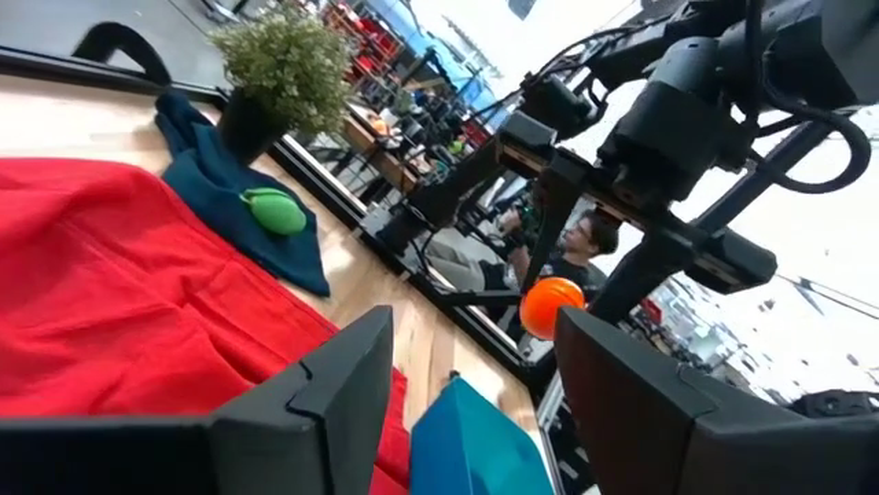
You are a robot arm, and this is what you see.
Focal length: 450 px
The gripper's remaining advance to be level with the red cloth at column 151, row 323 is 157 millimetres.
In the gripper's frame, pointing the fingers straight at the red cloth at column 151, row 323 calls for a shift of 200 millimetres to the left and 87 millimetres down.
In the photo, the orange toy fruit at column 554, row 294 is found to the right of the gripper.
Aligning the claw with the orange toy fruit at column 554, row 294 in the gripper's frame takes 55 millimetres to the right and 58 millimetres down.
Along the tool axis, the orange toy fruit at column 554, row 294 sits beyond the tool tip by 142 millimetres.
